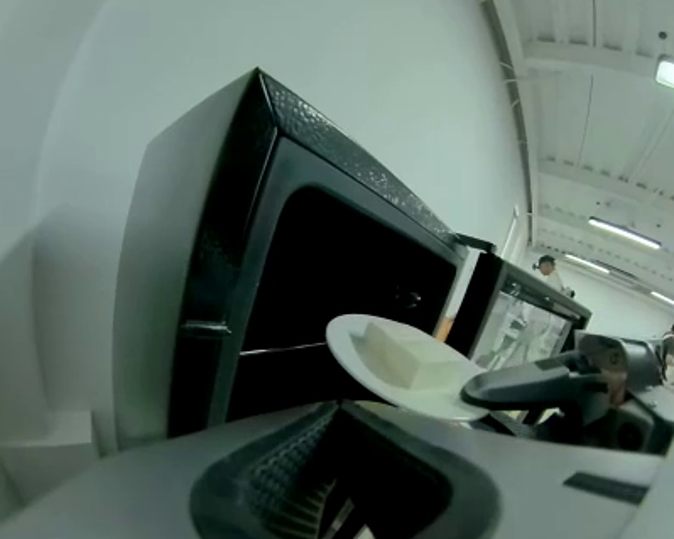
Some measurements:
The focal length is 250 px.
**Estimate how far from the lens point (357, 144) is. No need to be exact.**
14cm

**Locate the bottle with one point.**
bottle not visible

**Where in the image do you see the plate, and how far from the camera (in cm)?**
(438, 402), 15cm

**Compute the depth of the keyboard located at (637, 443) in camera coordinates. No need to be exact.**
can't see any keyboard

**Estimate depth: point (453, 56). No need to be exact.**
98cm

